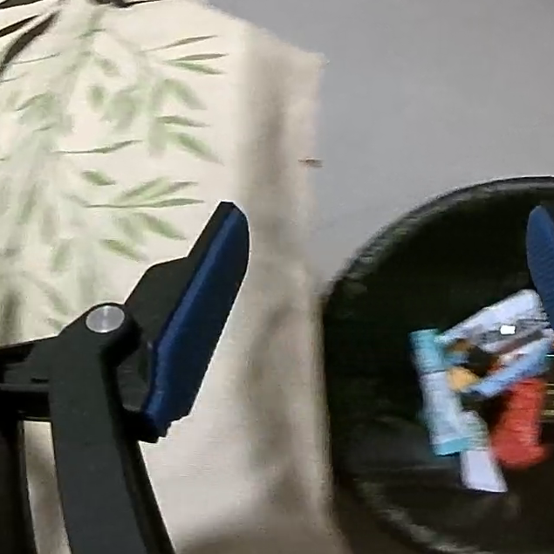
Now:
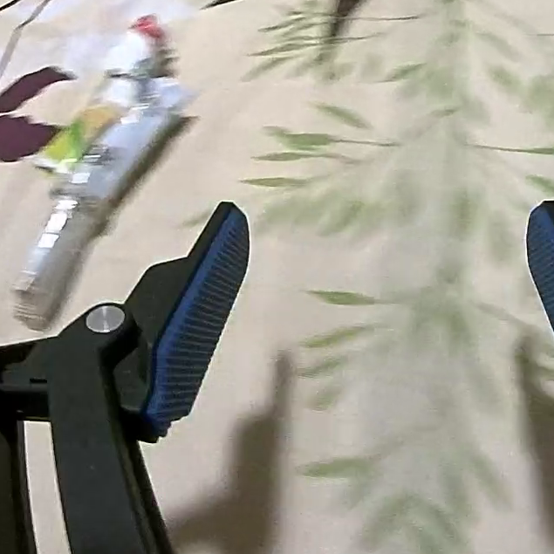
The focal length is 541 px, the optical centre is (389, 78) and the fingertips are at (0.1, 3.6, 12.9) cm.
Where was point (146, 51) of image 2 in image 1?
out of view
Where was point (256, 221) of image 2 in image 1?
out of view
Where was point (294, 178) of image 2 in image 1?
out of view
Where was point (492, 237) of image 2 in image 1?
[44, 220]
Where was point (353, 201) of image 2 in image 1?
out of view
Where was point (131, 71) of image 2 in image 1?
out of view
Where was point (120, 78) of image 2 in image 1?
out of view
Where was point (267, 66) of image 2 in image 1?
out of view
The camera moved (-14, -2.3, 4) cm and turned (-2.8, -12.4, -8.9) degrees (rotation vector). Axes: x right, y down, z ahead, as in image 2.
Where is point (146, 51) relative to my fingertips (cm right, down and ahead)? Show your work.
Match in image 1: out of view, so can't triangulate
Depth ≈ 21.9 cm
Right of the camera ≈ -10.6 cm
Down from the camera ≈ -1.2 cm
Offset = (right, down, depth) - fingertips = (-10.6, -1.2, 21.9) - (0.1, 3.6, 12.9) = (-10.7, -4.8, 9.0) cm
Between the fingers? no
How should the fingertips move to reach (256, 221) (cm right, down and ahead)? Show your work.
Match in image 1: out of view, so can't triangulate
Depth ≈ 18.0 cm
Right of the camera ≈ -4.7 cm
Down from the camera ≈ 5.0 cm
Offset = (right, down, depth) - fingertips = (-4.7, 5.0, 18.0) - (0.1, 3.6, 12.9) = (-4.8, 1.4, 5.1) cm
Between the fingers? no
